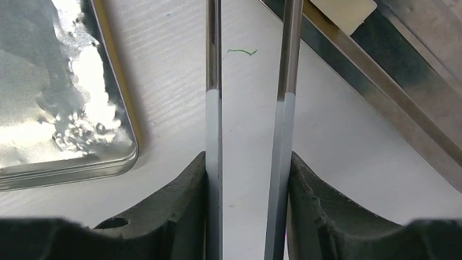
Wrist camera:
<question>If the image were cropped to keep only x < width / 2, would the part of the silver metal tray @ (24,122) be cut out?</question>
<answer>no</answer>
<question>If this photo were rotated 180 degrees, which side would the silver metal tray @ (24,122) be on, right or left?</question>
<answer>right</answer>
